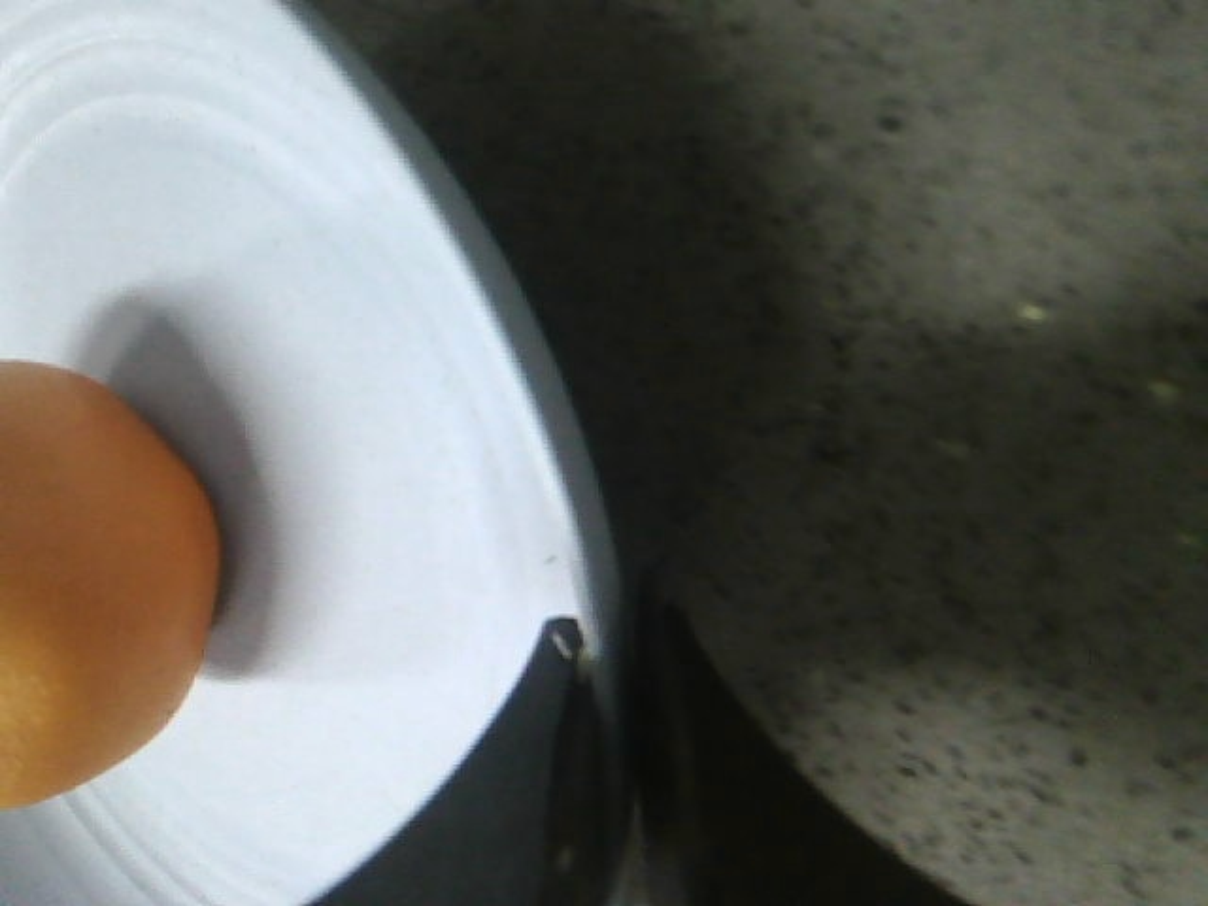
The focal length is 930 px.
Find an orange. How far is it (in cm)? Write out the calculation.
Location: (106, 520)
Endpoints: (109, 391), (109, 767)
Size in pixels = 767 − 391 = 376 px
Physical size ≈ 6.4 cm
Depth = focal length × physical size / size in pixels = 930 × 6.4 / 376 = 15.8 cm
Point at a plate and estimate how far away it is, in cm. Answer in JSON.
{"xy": [236, 236], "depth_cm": 15.2}
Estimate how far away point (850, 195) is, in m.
0.133
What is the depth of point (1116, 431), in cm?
11.9
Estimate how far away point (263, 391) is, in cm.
15.9
